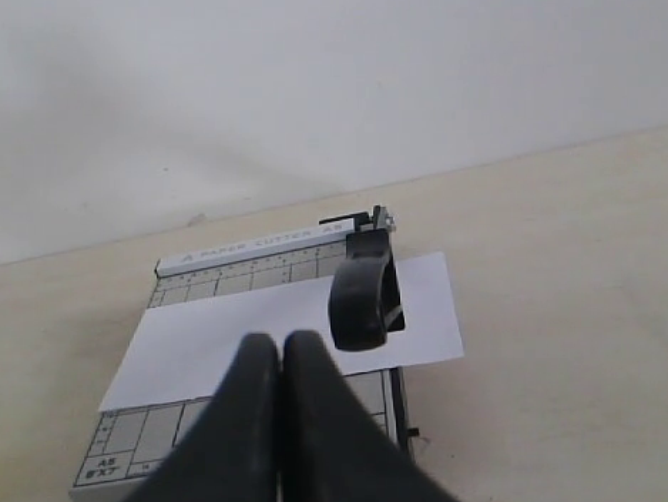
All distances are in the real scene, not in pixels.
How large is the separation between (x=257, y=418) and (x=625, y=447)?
328 mm

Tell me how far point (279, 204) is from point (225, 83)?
133mm

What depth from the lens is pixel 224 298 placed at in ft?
1.646

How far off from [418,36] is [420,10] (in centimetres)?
2.2

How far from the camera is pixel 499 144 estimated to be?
654 mm

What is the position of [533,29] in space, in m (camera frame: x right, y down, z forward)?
(0.168, -0.188, 0.598)

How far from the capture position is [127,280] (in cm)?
63.8

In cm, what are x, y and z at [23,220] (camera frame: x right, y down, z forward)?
(-31.8, -3.1, 70.2)

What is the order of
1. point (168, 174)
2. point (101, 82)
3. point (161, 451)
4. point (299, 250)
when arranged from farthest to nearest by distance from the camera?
point (168, 174) > point (101, 82) > point (299, 250) > point (161, 451)

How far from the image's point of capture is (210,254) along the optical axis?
1.828ft

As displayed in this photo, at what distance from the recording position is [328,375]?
10.1 centimetres

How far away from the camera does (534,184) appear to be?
24.03 inches

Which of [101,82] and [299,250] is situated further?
[101,82]

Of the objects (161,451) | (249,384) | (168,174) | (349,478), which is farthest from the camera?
(168,174)

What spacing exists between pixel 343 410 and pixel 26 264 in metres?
0.707

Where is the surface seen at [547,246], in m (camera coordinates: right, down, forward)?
(0.156, -0.004, 0.530)

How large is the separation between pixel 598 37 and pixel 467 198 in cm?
17.3

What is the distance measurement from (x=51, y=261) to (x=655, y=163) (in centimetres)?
56.9

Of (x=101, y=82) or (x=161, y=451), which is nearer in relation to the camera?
(x=161, y=451)

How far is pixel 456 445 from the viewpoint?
0.393 metres

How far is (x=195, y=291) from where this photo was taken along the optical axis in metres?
0.526

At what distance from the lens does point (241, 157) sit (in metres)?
0.662

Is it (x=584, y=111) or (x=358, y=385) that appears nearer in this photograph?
(x=358, y=385)
